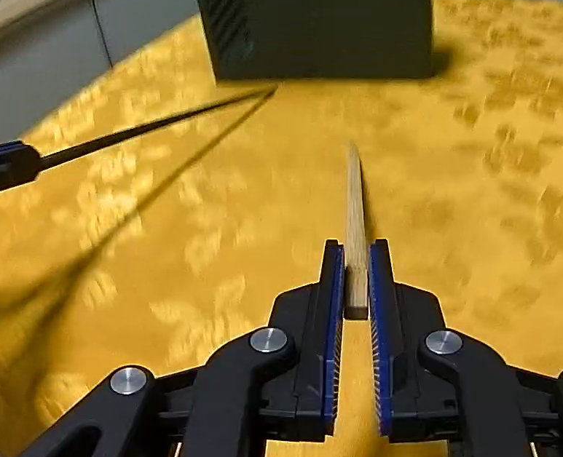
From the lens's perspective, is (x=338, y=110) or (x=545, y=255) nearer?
(x=545, y=255)

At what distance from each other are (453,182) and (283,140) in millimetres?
126

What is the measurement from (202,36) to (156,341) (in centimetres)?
46.4

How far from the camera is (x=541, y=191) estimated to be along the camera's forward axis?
226 mm

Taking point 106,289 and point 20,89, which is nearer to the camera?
point 106,289

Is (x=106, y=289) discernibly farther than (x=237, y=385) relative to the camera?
Yes

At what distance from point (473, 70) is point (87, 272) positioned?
1.131ft

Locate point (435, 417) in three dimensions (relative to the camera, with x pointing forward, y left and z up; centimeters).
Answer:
(6.8, -2.4, -3.3)

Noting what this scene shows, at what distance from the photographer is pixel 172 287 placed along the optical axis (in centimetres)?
23.1

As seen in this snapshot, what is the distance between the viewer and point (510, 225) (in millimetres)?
214

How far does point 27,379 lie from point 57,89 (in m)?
0.79

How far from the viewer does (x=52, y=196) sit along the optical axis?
0.32 m

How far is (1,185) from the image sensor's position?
0.19 m

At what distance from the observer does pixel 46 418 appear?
17.7cm

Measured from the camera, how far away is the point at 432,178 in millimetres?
256

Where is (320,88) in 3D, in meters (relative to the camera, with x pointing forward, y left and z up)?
(0.371, -0.033, 0.120)

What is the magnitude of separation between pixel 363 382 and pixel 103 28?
97.8 centimetres

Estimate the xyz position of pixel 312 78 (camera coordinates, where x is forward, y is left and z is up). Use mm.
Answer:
(381, -26, 132)

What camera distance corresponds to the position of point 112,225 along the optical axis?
0.913 ft

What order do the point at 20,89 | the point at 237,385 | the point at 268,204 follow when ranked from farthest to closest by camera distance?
the point at 20,89 > the point at 268,204 > the point at 237,385

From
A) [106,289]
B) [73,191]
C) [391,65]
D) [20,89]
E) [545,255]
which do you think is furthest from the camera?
[20,89]

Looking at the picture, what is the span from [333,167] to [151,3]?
0.96 meters

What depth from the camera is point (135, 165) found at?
1.081 ft
